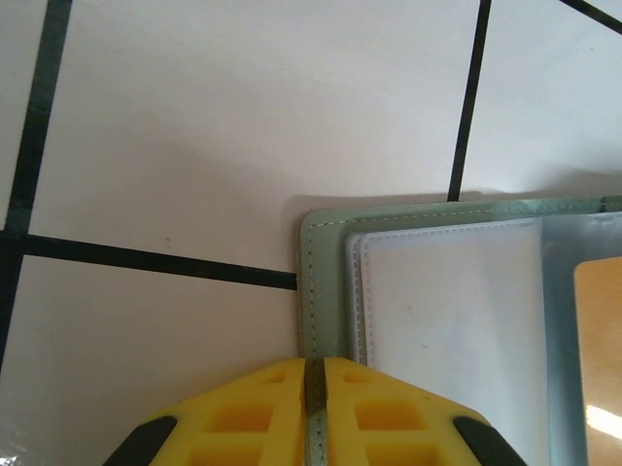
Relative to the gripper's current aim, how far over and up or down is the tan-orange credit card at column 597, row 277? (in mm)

Right 80 millimeters, up 14 millimeters.

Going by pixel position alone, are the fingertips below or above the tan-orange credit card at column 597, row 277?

Below.

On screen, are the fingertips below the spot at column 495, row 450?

No.

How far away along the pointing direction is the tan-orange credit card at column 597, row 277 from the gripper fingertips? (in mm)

23 millimeters.

